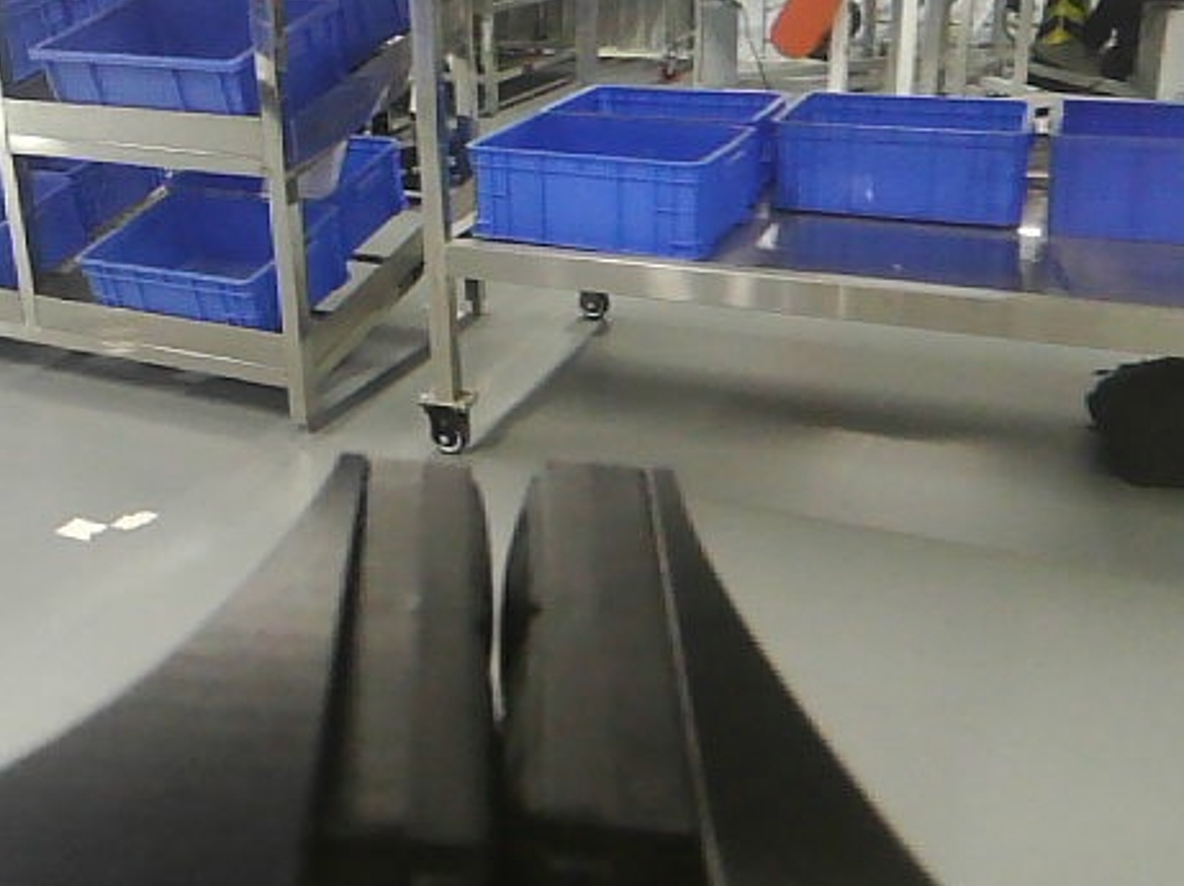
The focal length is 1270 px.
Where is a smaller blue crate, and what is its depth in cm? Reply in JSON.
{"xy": [884, 157], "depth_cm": 196.4}
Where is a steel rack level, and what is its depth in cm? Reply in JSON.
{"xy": [1085, 294], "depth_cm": 165.2}
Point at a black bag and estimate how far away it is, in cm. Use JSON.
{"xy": [1180, 422], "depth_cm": 193.6}
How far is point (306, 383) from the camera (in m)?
2.284
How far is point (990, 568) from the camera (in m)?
1.808
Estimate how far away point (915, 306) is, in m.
1.719
